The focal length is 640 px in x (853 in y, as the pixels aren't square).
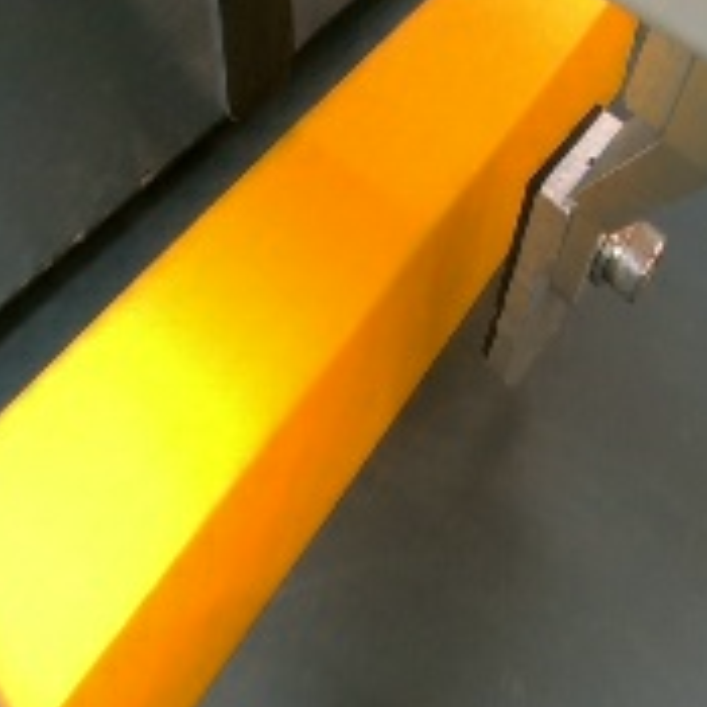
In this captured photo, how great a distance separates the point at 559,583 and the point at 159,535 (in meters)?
0.077

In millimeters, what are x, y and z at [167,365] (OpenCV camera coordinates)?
(-31, 1, 105)

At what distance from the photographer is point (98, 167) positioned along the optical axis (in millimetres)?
163

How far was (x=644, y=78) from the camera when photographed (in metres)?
0.095

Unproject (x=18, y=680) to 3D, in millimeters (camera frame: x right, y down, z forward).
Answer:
(-44, 32, 82)

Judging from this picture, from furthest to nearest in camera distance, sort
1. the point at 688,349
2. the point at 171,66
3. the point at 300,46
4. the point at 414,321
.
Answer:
the point at 300,46, the point at 171,66, the point at 688,349, the point at 414,321

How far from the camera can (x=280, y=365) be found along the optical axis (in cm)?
10.5

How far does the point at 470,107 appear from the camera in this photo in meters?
0.137

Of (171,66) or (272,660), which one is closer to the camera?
(272,660)

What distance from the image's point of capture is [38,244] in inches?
6.07

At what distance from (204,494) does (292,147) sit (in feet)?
0.201

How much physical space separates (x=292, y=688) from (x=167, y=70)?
0.127m

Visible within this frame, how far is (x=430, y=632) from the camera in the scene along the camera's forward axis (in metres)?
0.121

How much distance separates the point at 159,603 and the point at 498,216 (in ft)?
0.326

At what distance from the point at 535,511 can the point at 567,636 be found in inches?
0.77

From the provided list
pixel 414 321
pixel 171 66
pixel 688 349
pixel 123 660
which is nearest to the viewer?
pixel 123 660

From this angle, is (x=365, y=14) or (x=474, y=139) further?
(x=365, y=14)

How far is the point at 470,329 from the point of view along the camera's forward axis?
0.155 meters

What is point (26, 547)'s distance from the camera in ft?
0.296

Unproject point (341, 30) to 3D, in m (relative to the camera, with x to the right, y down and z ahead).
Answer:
(-0.004, -0.084, 0.217)

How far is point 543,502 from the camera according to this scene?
0.438 feet

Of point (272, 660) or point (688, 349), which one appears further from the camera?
point (688, 349)

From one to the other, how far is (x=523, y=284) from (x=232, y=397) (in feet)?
0.190
